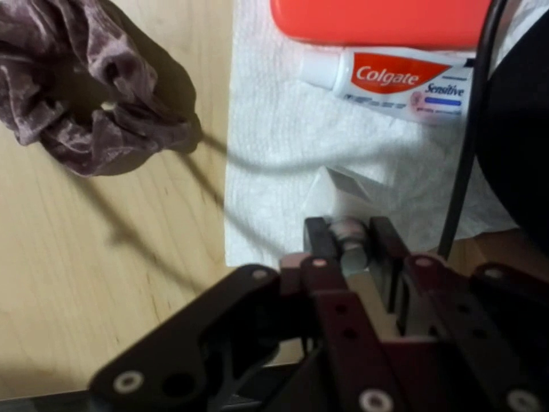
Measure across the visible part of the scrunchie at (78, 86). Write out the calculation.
Physical size: about 7.0 cm
Opposite edges: (7, 125), (133, 44)
Apparent size = sqrt((133 - 7)^2 + (125 - 44)^2) = 150 px
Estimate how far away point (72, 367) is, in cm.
28.2
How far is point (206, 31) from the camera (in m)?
0.219
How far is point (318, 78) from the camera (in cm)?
21.5
